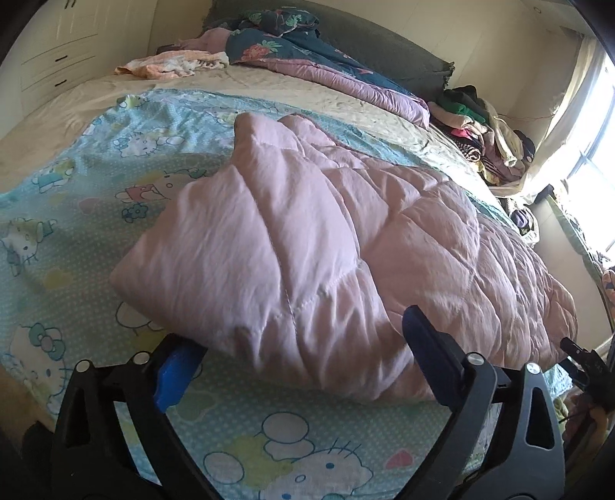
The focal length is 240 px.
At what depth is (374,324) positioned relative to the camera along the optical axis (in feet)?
0.356

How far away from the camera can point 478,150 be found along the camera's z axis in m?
1.343

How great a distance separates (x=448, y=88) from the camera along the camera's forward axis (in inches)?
59.89

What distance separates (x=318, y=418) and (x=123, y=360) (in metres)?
0.153

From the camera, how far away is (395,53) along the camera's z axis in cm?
137.0

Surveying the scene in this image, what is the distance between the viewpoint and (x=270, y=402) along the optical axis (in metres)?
0.147

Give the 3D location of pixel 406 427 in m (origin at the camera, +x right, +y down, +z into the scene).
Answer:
(0.091, 0.163, 0.159)

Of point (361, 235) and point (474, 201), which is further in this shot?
point (474, 201)

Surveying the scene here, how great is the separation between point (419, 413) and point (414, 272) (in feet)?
0.499

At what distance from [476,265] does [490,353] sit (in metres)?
0.072

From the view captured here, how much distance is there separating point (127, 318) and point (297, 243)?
15.2cm

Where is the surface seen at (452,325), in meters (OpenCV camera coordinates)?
(0.089, 0.047, 0.121)

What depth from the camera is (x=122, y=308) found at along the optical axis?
141mm

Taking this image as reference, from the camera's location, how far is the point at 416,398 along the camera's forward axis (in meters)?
0.111

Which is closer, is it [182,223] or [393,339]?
[182,223]

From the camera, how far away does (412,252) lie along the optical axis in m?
0.143

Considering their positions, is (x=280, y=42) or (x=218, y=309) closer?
(x=218, y=309)

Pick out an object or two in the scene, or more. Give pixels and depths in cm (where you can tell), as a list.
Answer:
- pink quilted padded garment [327,239]: 11.2 cm
- light-blue cartoon-cat sheet [64,231]
- bright window [593,154]
- small peach cloth [169,65]: 58.3 cm
